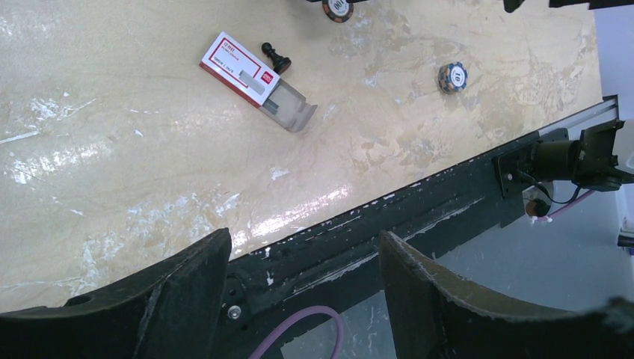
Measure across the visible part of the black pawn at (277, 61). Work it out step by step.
Actual size ~ 3.4 cm
Endpoints: (261, 49), (287, 69)
Size in the image = sqrt((287 - 261)**2 + (69 - 49)**2) = 33 px
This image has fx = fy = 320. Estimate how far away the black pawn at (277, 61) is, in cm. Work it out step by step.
Distance = focal length * actual size / size in the image = 320 * 3.4 / 33 = 33.0 cm
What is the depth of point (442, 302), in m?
0.074
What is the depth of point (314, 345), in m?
0.364
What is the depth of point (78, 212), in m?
0.266
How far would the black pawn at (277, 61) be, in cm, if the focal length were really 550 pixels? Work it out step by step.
Distance = focal length * actual size / size in the image = 550 * 3.4 / 33 = 56.7 cm
